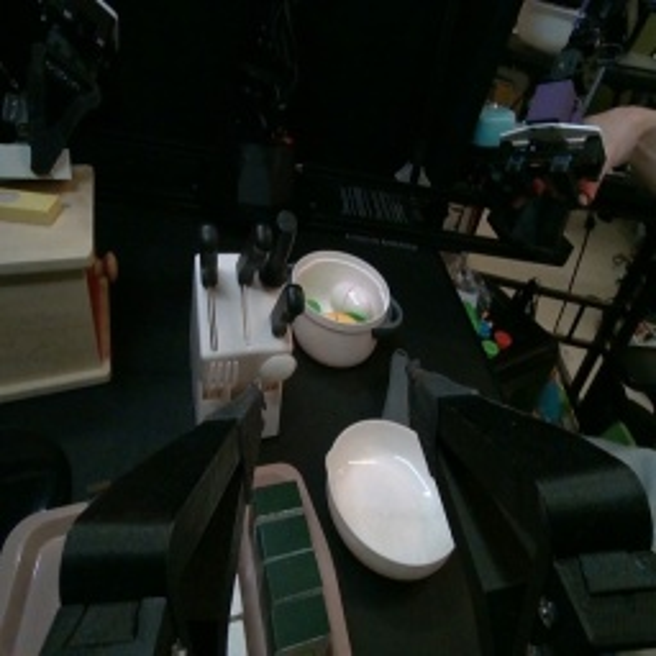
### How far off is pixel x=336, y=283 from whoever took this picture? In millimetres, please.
Measured from the camera, pixel x=336, y=283 is 512mm away.

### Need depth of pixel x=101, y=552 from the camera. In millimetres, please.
In this image, the depth of pixel x=101, y=552 is roughly 69mm.

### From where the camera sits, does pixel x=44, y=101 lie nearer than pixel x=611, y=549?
no

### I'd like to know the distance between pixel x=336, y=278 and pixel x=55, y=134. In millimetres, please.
The actual distance between pixel x=336, y=278 and pixel x=55, y=134 is close to 309mm.

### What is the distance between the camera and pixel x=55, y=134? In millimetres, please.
Pixel x=55, y=134 has a depth from the camera of 346mm.

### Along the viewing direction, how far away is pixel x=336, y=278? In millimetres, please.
The distance from the camera to pixel x=336, y=278 is 512mm.

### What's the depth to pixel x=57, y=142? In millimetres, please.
The camera is separated from pixel x=57, y=142 by 349mm.

